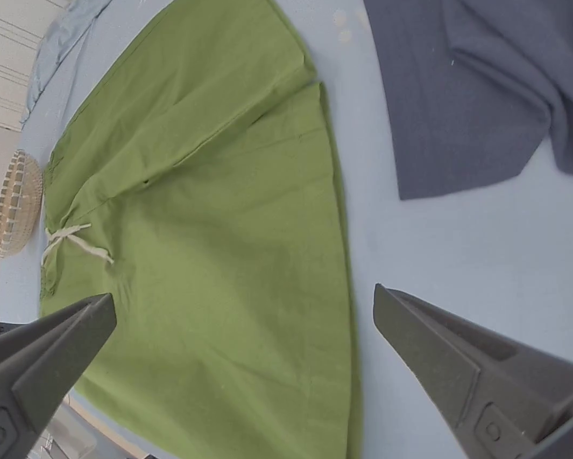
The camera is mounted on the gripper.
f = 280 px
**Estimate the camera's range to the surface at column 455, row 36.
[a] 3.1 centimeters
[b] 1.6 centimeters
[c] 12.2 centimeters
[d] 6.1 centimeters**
c

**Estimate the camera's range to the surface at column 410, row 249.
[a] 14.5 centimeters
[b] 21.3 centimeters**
a

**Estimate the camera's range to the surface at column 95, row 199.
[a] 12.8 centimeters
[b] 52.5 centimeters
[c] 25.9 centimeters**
c

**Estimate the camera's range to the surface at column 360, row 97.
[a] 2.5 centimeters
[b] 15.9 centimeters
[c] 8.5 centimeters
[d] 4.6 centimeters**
b

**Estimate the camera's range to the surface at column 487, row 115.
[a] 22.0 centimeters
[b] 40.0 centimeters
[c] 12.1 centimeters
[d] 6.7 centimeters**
c

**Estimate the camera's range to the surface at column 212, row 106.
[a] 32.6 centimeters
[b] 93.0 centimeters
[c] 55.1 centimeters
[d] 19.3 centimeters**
d

